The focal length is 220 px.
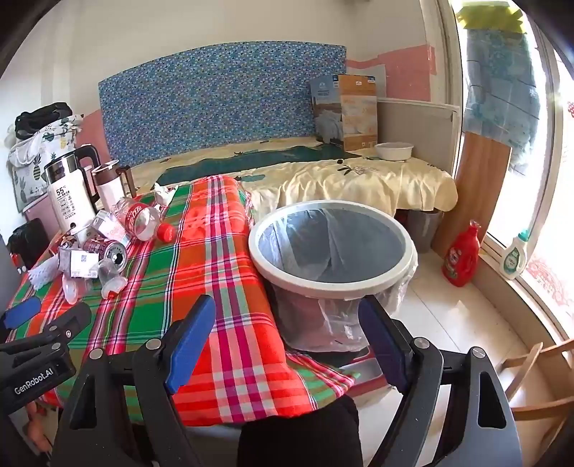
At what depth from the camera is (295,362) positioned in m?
0.238

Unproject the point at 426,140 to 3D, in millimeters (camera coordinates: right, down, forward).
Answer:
(770, -552, 933)

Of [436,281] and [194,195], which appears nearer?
[194,195]

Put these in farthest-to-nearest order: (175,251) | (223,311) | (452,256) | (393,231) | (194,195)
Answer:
(452,256)
(194,195)
(393,231)
(175,251)
(223,311)

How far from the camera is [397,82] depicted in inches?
40.78

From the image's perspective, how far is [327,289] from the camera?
22.3 cm

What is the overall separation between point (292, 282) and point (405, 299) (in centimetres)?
79.1

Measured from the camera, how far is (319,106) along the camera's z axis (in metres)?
1.333

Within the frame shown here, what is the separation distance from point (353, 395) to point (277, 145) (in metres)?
1.442

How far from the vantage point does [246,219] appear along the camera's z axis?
0.407 meters

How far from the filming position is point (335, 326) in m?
0.244

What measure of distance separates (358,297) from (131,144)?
71.72 inches

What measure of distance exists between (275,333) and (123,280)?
0.728 feet

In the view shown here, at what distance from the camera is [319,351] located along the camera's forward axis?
0.281 m

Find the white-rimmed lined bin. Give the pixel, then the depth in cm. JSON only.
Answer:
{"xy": [331, 247], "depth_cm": 44.3}

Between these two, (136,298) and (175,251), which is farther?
(175,251)

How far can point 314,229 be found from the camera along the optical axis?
43.3cm

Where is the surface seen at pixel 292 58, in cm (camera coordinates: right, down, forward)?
(5.4, -136.2, 122.3)
